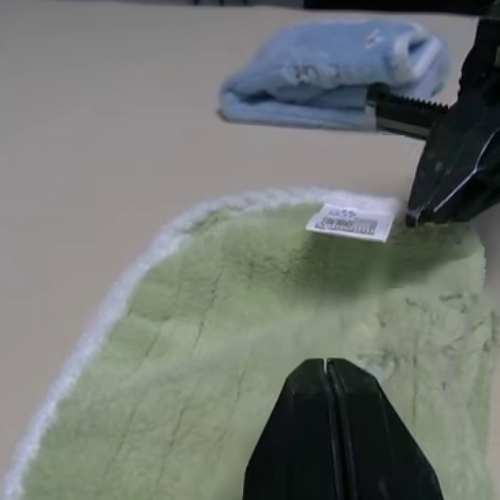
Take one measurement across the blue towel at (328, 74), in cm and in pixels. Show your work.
True span: about 17.0 cm
Opposite edges: (235, 74), (447, 74)
Span in pixels = 447 - 235 = 212 px
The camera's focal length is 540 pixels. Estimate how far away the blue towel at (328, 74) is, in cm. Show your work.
Depth = focal length * true span / span in pixels = 540 * 17.0 / 212 = 43.3 cm
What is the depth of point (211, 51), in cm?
60.1
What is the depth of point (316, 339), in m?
0.193
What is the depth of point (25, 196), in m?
0.367
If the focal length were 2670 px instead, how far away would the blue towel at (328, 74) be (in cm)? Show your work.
Depth = focal length * true span / span in pixels = 2670 * 17.0 / 212 = 214.1 cm
